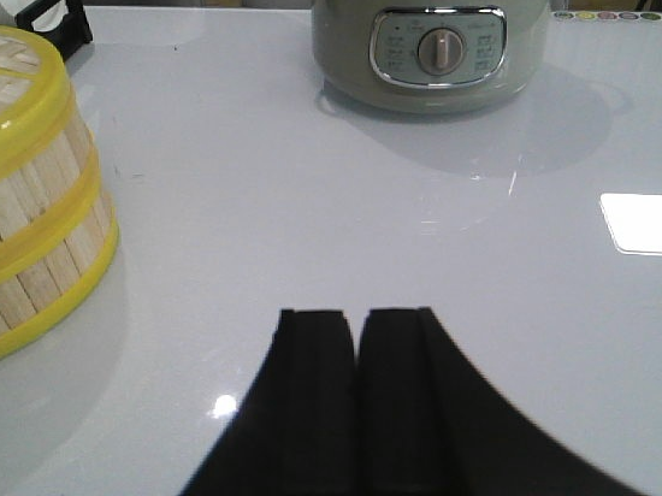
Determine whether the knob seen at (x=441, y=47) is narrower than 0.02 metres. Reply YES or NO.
NO.
